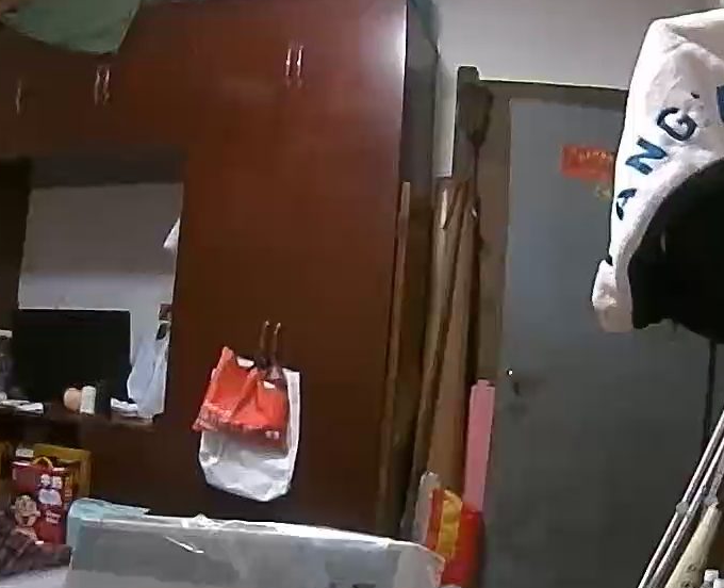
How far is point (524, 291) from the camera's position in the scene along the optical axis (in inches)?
105.76

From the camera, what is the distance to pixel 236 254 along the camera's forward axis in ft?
8.627

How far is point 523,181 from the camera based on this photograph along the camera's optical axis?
2.731m

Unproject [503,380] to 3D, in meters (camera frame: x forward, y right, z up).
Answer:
(2.670, 0.482, -0.284)

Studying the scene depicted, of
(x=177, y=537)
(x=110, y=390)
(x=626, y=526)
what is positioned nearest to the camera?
(x=177, y=537)

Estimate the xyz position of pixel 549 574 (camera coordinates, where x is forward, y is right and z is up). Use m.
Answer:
(2.524, 0.658, -0.921)

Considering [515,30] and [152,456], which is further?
[515,30]

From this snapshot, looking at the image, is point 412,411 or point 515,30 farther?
point 515,30

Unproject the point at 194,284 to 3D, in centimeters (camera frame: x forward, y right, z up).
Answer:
(266.0, -56.5, 3.6)

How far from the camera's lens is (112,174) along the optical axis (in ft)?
10.165

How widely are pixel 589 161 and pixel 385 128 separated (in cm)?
72.4

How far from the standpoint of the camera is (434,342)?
2.758 m

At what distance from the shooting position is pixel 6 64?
2.990m

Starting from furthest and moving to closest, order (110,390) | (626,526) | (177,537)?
(110,390) → (626,526) → (177,537)

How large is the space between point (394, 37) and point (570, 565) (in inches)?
72.83

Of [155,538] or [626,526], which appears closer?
[155,538]

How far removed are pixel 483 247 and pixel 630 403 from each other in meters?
0.755

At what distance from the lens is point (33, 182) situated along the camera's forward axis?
331.2 cm

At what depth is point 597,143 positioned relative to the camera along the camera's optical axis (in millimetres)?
2685

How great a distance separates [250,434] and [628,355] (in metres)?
1.291

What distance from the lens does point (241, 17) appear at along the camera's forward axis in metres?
2.725

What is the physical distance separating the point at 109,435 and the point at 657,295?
203.9cm

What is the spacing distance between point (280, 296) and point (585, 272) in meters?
1.031
